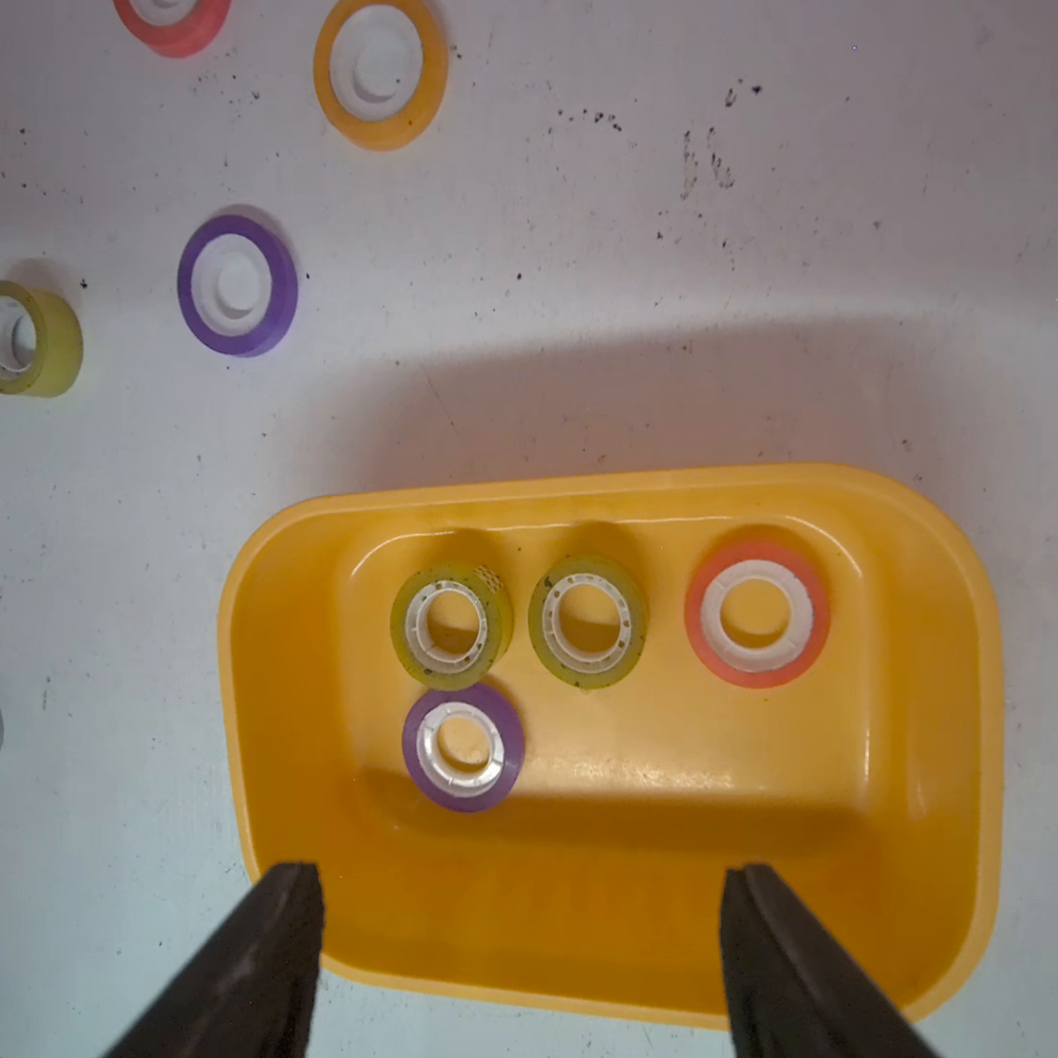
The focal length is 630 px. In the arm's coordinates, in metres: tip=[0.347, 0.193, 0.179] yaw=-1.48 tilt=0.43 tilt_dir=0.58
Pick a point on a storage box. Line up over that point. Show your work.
Storage box: at (948, 683)
Where the gripper would land: (626, 653)
Offset right in the image: about 0.102 m
Offset up in the image: about 0.003 m
Image right, in the arm's axes = (cos(yaw), sin(yaw)) = (cos(-1.48), sin(-1.48)) = (0.091, -0.996)
Image up, in the arm's axes = (-sin(yaw), cos(yaw)) = (0.996, 0.091)
Move = offset right * image right + offset up * image up = 0.102 * (0.091, -0.996) + 0.003 * (0.996, 0.091) = (0.012, -0.101) m
Target = tip + move = (0.347, 0.193) + (0.012, -0.101) = (0.359, 0.092) m
Distance to move = sqrt(0.012^2 + (-0.101)^2) = 0.102 m
Already lined up (within 0.02 m)? 0.102 >= 0.02, so no
